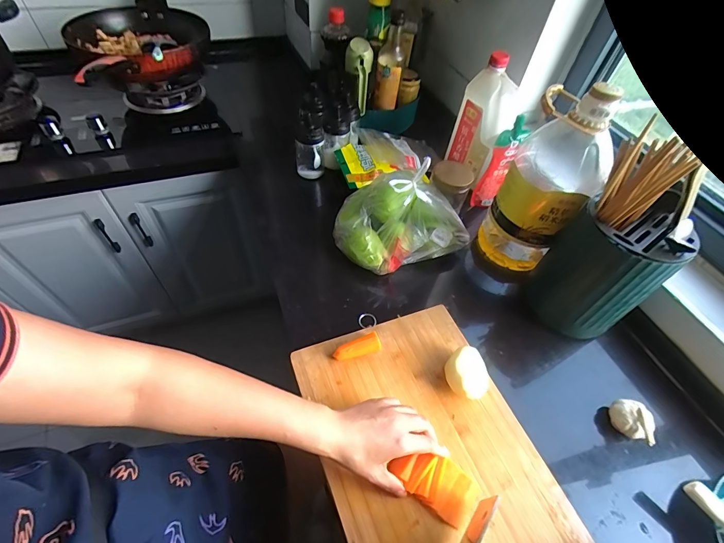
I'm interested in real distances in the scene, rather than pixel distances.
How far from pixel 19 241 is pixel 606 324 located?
3.966 ft

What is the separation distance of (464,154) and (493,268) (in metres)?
0.274

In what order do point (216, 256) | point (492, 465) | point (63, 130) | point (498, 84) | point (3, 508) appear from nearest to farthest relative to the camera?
point (3, 508)
point (492, 465)
point (498, 84)
point (63, 130)
point (216, 256)

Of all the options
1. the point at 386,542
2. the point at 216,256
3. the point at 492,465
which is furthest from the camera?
the point at 216,256

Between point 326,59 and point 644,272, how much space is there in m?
0.789

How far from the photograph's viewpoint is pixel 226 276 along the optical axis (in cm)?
113.1

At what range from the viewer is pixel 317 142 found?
2.447 feet

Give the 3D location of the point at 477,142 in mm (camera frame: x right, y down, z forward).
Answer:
(252, -283, 778)

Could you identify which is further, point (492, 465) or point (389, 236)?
point (389, 236)

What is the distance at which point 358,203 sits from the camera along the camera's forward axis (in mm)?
670

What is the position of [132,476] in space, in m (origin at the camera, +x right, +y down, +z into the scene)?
(-0.237, 0.211, 0.366)

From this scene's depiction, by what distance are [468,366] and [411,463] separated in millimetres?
152

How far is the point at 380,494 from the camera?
431 millimetres

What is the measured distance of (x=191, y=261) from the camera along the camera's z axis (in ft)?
3.393

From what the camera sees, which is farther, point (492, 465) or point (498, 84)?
point (498, 84)

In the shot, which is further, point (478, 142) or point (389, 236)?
point (478, 142)

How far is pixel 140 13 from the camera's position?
90.0 cm

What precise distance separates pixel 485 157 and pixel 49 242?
1.021 metres

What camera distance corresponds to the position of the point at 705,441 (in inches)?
21.47

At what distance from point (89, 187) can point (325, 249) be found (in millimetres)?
640

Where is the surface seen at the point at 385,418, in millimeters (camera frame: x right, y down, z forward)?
(28, 173, 416)

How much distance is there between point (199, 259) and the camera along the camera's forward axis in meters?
1.039

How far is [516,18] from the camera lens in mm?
753
